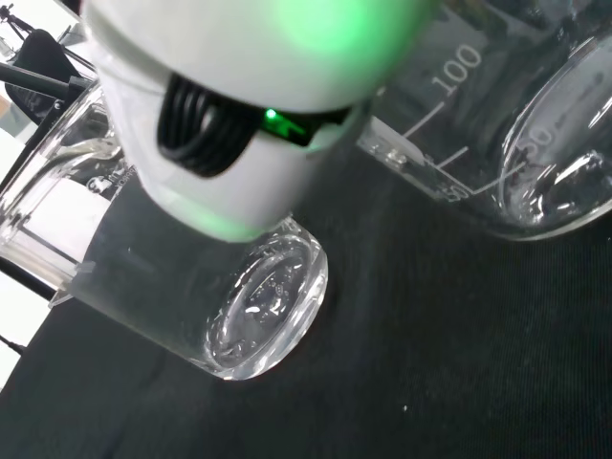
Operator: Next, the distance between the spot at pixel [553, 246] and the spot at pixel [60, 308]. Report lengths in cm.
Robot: about 39.0cm
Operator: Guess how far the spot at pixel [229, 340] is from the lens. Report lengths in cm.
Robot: about 21.5cm
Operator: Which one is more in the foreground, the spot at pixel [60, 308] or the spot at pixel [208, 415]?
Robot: the spot at pixel [208, 415]
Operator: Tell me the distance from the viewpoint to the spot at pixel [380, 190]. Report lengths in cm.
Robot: about 21.7cm
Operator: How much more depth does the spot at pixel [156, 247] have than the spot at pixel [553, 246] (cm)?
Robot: about 4.8cm
